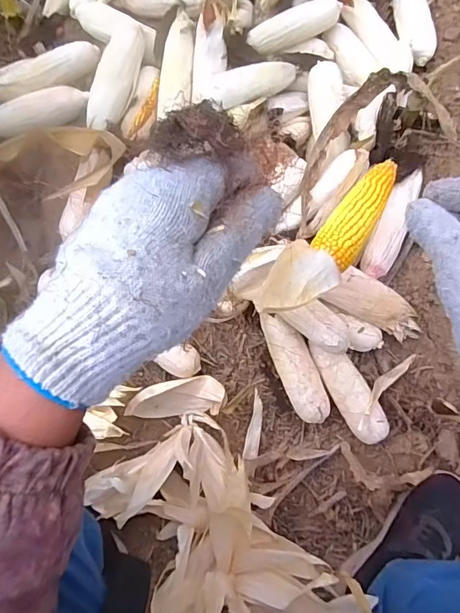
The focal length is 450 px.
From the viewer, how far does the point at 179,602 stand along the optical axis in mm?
535

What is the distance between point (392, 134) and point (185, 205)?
2.116ft

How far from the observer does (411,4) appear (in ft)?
2.67

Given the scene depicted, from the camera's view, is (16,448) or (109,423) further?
(109,423)

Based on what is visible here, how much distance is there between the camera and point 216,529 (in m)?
0.62

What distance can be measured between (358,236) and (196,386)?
34.9cm

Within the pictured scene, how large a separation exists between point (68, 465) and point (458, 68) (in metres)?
0.91

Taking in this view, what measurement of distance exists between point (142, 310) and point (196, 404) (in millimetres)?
551

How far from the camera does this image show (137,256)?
0.20 meters

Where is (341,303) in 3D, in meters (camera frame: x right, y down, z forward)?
(0.172, -0.004, 0.696)

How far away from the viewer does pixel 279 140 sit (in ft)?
2.59

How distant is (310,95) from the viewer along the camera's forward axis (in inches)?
30.55

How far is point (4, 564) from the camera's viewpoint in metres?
0.20

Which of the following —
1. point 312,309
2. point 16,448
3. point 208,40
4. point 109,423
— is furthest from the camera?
point 208,40

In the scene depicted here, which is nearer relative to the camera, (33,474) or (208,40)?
(33,474)

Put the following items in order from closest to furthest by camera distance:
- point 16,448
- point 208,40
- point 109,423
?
point 16,448 → point 109,423 → point 208,40

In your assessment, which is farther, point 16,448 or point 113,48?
point 113,48

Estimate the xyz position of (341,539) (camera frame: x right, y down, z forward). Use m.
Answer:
(0.168, 0.353, 0.697)

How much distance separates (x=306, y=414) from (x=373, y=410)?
10.0 cm

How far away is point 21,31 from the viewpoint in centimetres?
83.7

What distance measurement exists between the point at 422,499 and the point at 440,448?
0.09 m

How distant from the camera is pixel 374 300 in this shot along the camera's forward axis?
0.70m

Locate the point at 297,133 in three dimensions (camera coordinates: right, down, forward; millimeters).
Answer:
(121, -309, 792)
